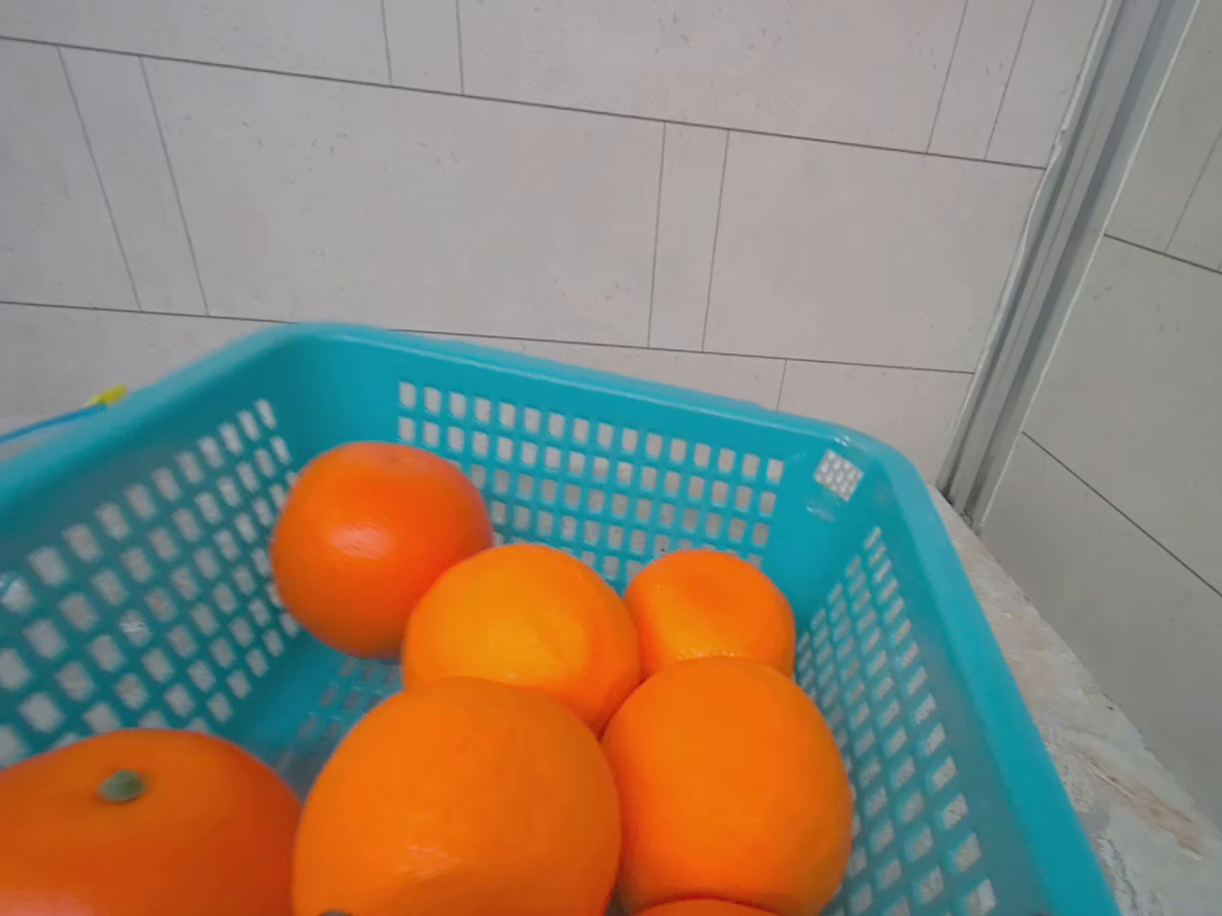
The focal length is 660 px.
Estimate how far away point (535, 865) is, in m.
0.144
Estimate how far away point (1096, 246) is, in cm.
45.3
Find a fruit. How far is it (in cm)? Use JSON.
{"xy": [383, 515], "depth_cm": 21.9}
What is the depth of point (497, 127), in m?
0.399
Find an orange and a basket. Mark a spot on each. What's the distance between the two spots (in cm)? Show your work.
Orange: at (462, 835), depth: about 13.8 cm
Basket: at (60, 605), depth: about 18.1 cm
Difference in the image plane: about 13.1 cm
Depth difference = 18.1 - 13.8 = 4.3 cm
Straight-line distance = sqrt(difference in the image plane^2 + depth difference^2) = sqrt(13.1^2 + 4.3^2) = 13.8 cm
